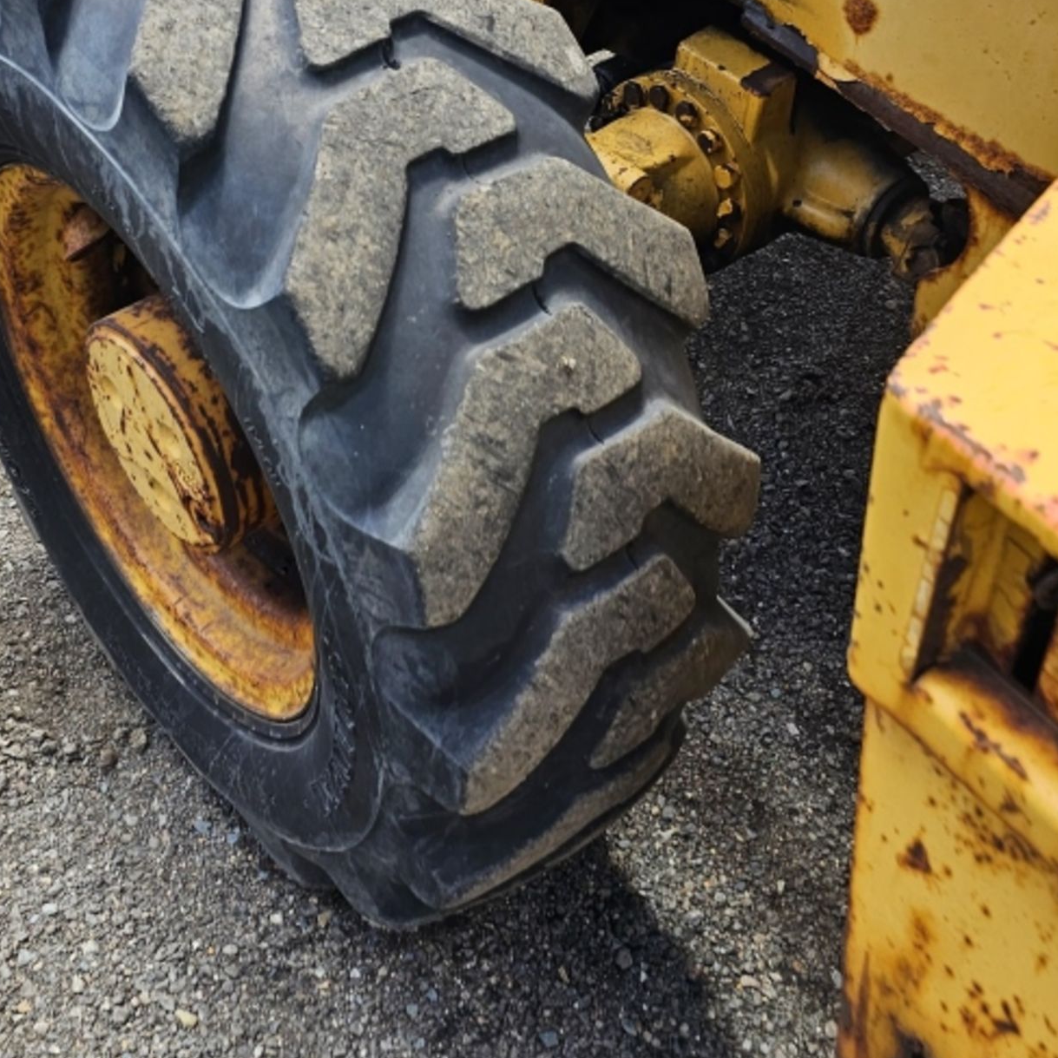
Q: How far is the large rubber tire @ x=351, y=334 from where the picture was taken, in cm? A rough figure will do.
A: About 201 cm from the camera.
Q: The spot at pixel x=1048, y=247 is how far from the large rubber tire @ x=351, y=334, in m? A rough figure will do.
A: About 0.62 m.
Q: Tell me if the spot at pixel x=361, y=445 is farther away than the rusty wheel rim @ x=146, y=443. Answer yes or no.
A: no
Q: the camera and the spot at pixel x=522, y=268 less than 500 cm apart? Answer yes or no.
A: yes
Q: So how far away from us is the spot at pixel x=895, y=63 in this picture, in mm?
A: Looks like 2277 mm.
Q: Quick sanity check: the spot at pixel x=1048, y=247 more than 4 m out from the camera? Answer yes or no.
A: no
